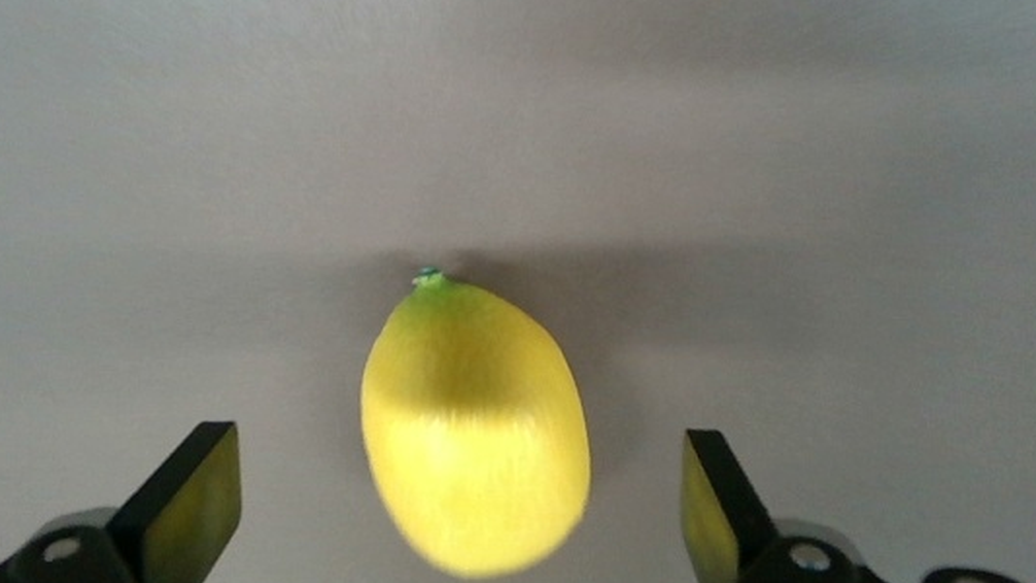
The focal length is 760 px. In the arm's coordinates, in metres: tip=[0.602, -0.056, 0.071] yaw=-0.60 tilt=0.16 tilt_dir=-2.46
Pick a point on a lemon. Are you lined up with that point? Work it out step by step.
Lemon: pixel (471, 405)
Going straight down, the gripper lands at: (469, 427)
Gap right in the picture: about 0.000 m
Gap up in the picture: about 0.005 m
Picture right, in the arm's axes = (cos(yaw), sin(yaw)) = (cos(-0.60), sin(-0.60)) = (0.825, -0.565)
Picture up, in the arm's axes = (-sin(yaw), cos(yaw)) = (0.565, 0.825)
Move = gap right * picture right + gap up * picture up = 0.000 * (0.825, -0.565) + 0.005 * (0.565, 0.825) = (0.003, 0.004) m
Goal = tip + move = (0.602, -0.056) + (0.003, 0.004) = (0.605, -0.052) m
Distance to move = sqrt(0.003^2 + 0.004^2) = 0.005 m
Lined up (within 0.02 m)? 0.005 < 0.02, so yes
